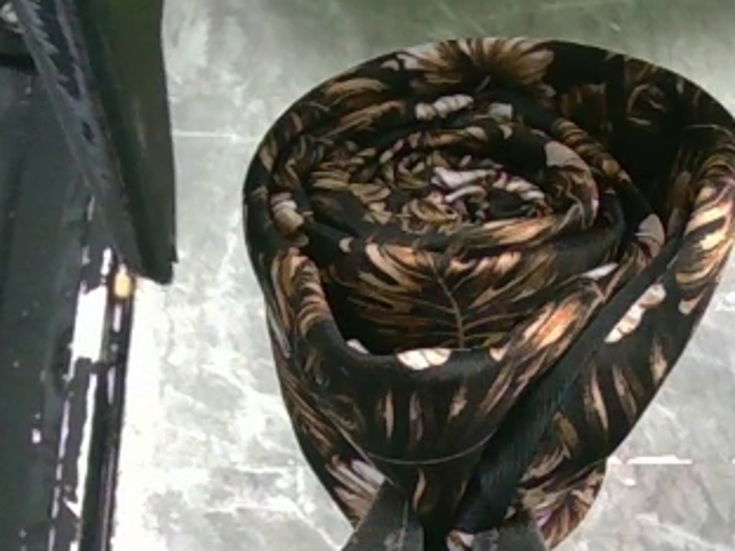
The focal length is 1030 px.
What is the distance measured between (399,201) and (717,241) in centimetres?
4.9

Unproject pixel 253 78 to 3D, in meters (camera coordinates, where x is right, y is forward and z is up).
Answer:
(-0.047, 0.461, 0.084)

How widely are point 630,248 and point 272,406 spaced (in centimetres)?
28.4

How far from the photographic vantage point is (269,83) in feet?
1.51

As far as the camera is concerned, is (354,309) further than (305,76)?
No

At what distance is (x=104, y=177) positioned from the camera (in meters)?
0.14

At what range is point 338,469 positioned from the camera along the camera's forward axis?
0.408 ft

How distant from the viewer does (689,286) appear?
11.1cm

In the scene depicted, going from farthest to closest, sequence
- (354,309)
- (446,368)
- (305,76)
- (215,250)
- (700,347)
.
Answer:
1. (305,76)
2. (215,250)
3. (700,347)
4. (354,309)
5. (446,368)

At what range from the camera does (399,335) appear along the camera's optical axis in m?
0.13

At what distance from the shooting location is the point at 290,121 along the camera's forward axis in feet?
0.51

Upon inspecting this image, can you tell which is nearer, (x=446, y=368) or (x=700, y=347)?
(x=446, y=368)

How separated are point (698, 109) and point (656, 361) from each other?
1.69 inches

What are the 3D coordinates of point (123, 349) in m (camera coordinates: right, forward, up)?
(-0.093, 0.412, -0.030)

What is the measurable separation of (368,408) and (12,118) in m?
0.38

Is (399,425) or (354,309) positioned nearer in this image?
(399,425)

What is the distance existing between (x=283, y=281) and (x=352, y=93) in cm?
4.1

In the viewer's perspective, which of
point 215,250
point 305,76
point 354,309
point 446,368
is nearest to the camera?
point 446,368

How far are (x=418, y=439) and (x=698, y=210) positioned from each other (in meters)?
0.04

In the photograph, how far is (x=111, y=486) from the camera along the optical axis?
389 mm

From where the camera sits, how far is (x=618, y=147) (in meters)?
0.15

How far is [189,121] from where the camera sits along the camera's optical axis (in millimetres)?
453

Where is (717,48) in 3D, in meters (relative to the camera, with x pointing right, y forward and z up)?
(0.160, 0.459, 0.103)
